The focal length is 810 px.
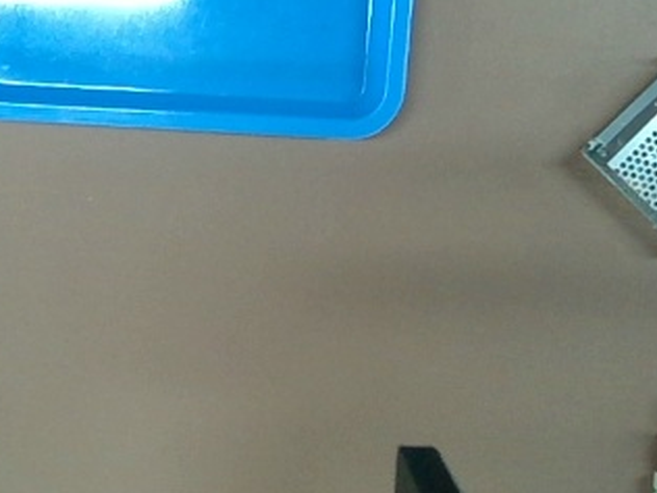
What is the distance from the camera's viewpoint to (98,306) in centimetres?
62.8

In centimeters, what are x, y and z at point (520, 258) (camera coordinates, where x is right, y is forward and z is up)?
(14.5, 64.9, -0.8)

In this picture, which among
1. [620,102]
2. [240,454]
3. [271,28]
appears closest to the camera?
[271,28]

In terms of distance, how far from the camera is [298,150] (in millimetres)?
612

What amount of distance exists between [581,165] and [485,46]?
0.381 feet

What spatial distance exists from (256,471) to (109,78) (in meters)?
0.339

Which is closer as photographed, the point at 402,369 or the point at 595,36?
the point at 595,36

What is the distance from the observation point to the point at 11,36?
0.570 metres

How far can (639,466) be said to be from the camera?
27.59 inches

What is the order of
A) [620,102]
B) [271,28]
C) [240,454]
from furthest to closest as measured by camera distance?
[240,454] > [620,102] > [271,28]

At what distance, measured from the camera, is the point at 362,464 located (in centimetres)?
68.0

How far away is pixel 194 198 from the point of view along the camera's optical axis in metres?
0.613

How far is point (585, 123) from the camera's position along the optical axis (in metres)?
0.628

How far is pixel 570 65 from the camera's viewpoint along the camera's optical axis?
2.021ft

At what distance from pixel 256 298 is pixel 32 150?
209 millimetres

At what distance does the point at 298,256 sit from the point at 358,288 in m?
0.053

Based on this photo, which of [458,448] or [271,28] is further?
[458,448]

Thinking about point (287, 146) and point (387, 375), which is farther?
point (387, 375)

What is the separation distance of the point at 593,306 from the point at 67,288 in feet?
1.347

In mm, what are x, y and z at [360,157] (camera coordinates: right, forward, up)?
(23, 618, 68)

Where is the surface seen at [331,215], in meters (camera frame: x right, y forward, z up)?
(0.001, 0.627, 0.025)

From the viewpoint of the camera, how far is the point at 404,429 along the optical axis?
0.676m

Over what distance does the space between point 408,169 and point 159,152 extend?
190mm
